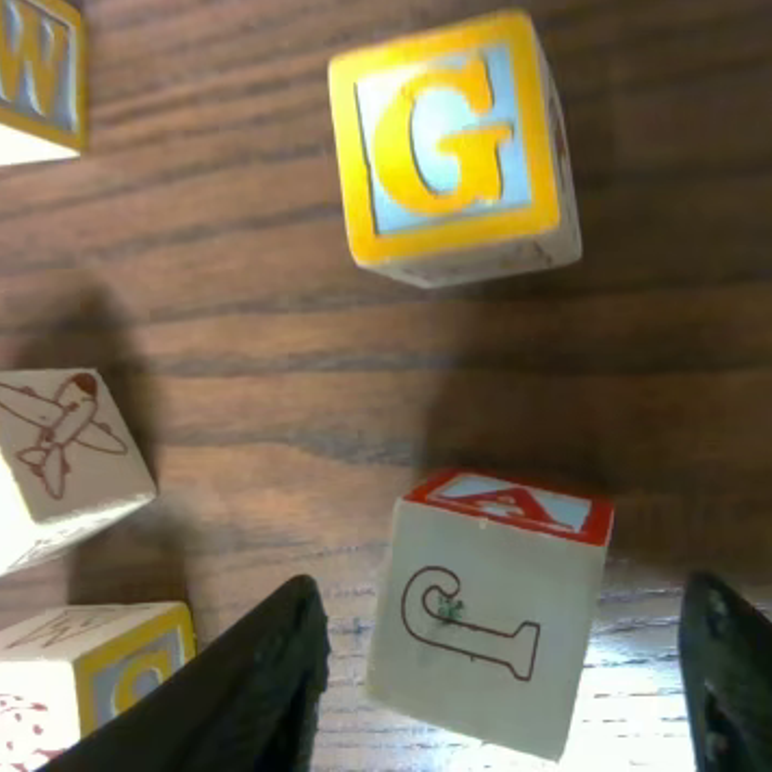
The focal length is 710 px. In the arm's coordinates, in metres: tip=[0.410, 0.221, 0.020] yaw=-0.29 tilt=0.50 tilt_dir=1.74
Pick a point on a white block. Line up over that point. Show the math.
White block: at (27, 688)
Spot straight below the gripper: (488, 636)
Offset right in the image ≈ -0.076 m
Offset up in the image ≈ -0.015 m
Image right, in the arm's axes = (cos(yaw), sin(yaw)) = (cos(-0.29), sin(-0.29)) = (0.958, -0.286)
Image up, in the arm's axes = (-sin(yaw), cos(yaw)) = (0.286, 0.958)
Move = offset right × image right + offset up × image up = -0.076 × (0.958, -0.286) + (-0.015) × (0.286, 0.958) = (-0.077, 0.007) m
New position = tip + move = (0.410, 0.221) + (-0.077, 0.007) = (0.333, 0.228) m
Length of the move = √((-0.077)² + 0.007²) = 0.077 m
Already lined up (within 0.02 m)? 0.077 ≥ 0.02, so no
